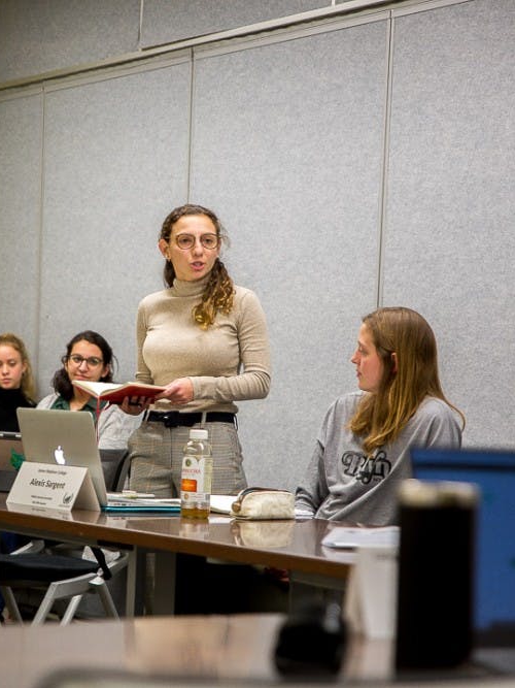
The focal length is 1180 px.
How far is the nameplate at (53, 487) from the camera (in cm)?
305.1
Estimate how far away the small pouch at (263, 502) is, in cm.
285.4
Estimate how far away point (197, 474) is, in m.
2.85
